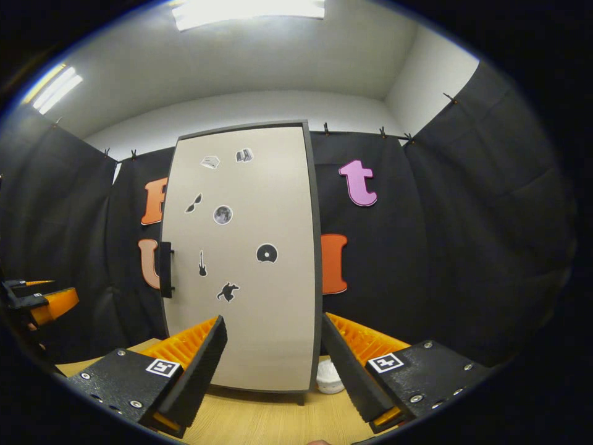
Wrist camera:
Range to pixel <228, 131>?
a) 29.0 cm
b) 49.6 cm
c) 84.9 cm
d) 145.3 cm

b

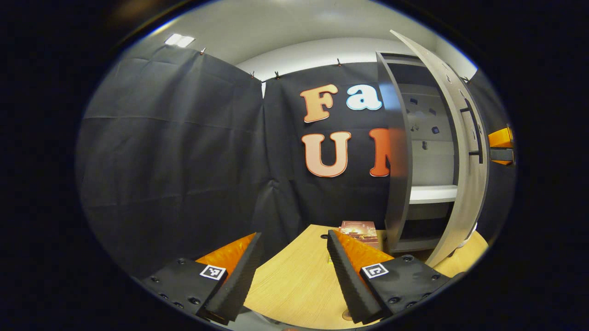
Range to pixel <396, 125>?
a) 16.6 cm
b) 26.8 cm
c) 43.5 cm

c

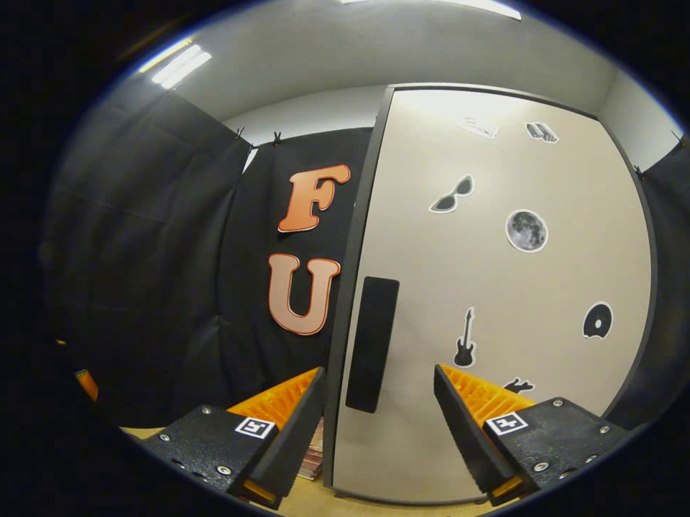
Range to pixel <472, 200>?
a) 31.4 cm
b) 21.1 cm

b

